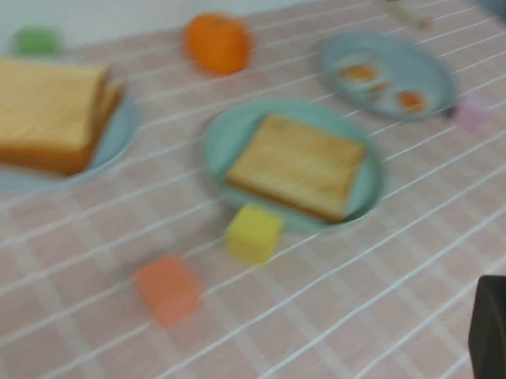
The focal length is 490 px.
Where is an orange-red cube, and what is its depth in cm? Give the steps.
Position in the image: (168, 287)
Edge pixels: (151, 263), (187, 315)
Size in pixels = sqrt((187 - 151)^2 + (315 - 263)^2) = 63 px
Real size ≈ 5.1 cm
Depth = focal length * real size / size in pixels = 490 * 5.1 / 63 = 39.7 cm
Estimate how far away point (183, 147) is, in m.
0.532
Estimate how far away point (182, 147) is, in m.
0.532
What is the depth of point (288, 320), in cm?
42.0
